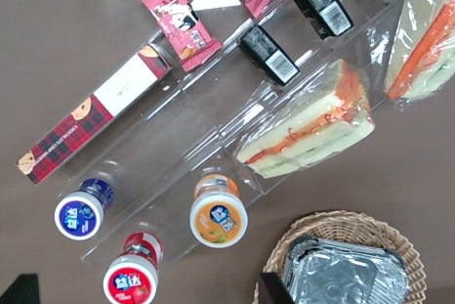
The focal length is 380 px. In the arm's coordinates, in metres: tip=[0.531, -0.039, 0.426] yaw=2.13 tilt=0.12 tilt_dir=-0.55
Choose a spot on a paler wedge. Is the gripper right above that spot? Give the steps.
Paler wedge: at (310, 122)
Going straight down, the gripper lands at: (201, 131)
Gap right in the picture ~ 0.109 m
Gap up in the picture ~ 0.039 m
Picture right, in the arm's axes = (cos(yaw), sin(yaw)) = (cos(2.13), sin(2.13)) = (-0.531, 0.848)
Picture up, in the arm's axes = (-sin(yaw), cos(yaw)) = (-0.848, -0.531)
Move = gap right * picture right + gap up * picture up = 0.109 * (-0.531, 0.848) + 0.039 * (-0.848, -0.531) = (-0.091, 0.072) m
Target = tip + move = (0.531, -0.039) + (-0.091, 0.072) = (0.440, 0.033) m
Distance to move = sqrt((-0.091)**2 + 0.072**2) = 0.116 m
Lined up (within 0.02 m)? 0.116 >= 0.02, so no
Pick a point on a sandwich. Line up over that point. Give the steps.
Sandwich: at (438, 15)
Going straight down, the gripper lands at: (201, 131)
Gap right in the picture ~ 0.218 m
Gap up in the picture ~ 0.130 m
Picture right, in the arm's axes = (cos(yaw), sin(yaw)) = (cos(2.13), sin(2.13)) = (-0.531, 0.848)
Picture up, in the arm's axes = (-sin(yaw), cos(yaw)) = (-0.848, -0.531)
Move = gap right * picture right + gap up * picture up = 0.218 * (-0.531, 0.848) + 0.130 * (-0.848, -0.531) = (-0.226, 0.116) m
Target = tip + move = (0.531, -0.039) + (-0.226, 0.116) = (0.305, 0.077) m
Distance to move = sqrt((-0.226)**2 + 0.116**2) = 0.254 m
Lined up already (within 0.02 m)? 0.254 >= 0.02, so no
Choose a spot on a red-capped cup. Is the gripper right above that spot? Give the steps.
Red-capped cup: at (130, 282)
Going straight down, the gripper lands at: (201, 131)
Gap right in the picture ~ -0.062 m
Gap up in the picture ~ -0.124 m
Picture right, in the arm's axes = (cos(yaw), sin(yaw)) = (cos(2.13), sin(2.13)) = (-0.531, 0.848)
Picture up, in the arm's axes = (-sin(yaw), cos(yaw)) = (-0.848, -0.531)
Move = gap right * picture right + gap up * picture up = -0.062 * (-0.531, 0.848) + (-0.124) * (-0.848, -0.531) = (0.138, 0.013) m
Target = tip + move = (0.531, -0.039) + (0.138, 0.013) = (0.669, -0.026) m
Distance to move = sqrt(0.138**2 + 0.013**2) = 0.139 m
Lined up (within 0.02 m)? 0.139 >= 0.02, so no
